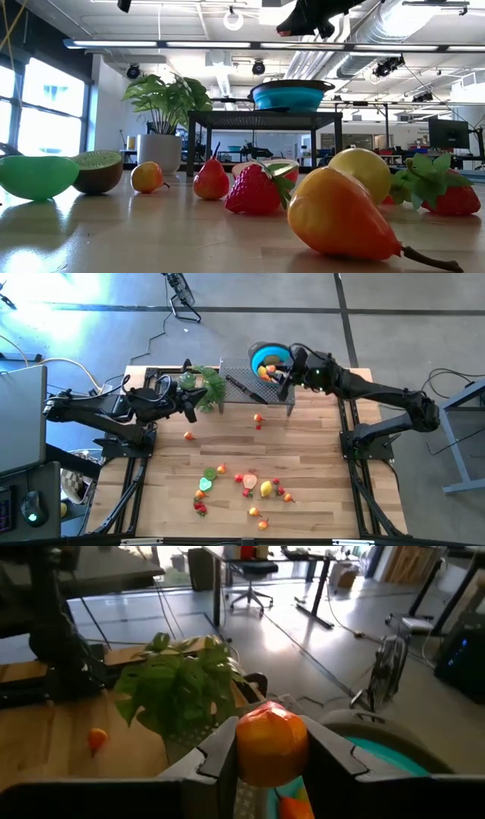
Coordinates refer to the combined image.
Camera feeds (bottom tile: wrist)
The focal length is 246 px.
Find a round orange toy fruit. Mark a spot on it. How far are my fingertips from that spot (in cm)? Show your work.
Where the fingertips would meet: pixel (271, 724), depth ≈ 10.9 cm
Round orange toy fruit: pixel (271, 740), depth ≈ 8.3 cm
Ahead = object depth − fingertip depth = 8.3 − 10.9 = -2.6 cm
Right of the fingertips ≈ -0.3 cm
Down from the fingertips ≈ 0.1 cm
Straight-line distance = √(ahead² + right² + down²) = √((-2.6)² + (-0.3)² + 0.1²) = 2.6 cm
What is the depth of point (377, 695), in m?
1.624
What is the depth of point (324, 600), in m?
3.723
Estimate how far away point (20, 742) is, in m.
0.454
